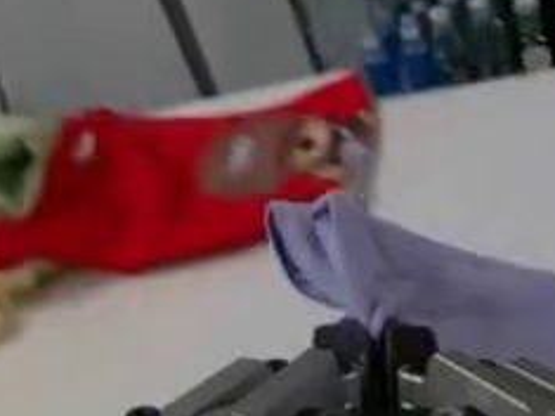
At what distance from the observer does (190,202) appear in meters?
0.557

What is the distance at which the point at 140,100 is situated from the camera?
242.0 centimetres

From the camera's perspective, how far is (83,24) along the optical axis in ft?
7.576

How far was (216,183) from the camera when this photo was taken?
0.562 meters

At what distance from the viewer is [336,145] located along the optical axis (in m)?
0.541

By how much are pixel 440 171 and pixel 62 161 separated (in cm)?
27.1

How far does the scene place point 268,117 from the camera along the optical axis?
0.607 metres

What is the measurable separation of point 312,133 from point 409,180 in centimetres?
9.0

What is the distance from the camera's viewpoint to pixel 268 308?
44.9cm

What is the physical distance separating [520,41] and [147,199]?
3.253ft

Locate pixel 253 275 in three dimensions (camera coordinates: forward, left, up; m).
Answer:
(0.480, 0.013, -0.040)

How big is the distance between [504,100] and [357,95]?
12.0cm

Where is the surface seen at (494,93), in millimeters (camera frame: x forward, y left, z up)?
(555, -160, 84)

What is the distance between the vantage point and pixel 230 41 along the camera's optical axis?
7.401ft

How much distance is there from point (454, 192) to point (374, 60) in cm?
98.3

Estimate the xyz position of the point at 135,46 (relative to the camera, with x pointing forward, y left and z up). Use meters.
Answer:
(2.313, 0.419, 0.484)

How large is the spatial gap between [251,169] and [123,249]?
10.3 cm

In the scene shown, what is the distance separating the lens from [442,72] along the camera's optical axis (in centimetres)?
138.9
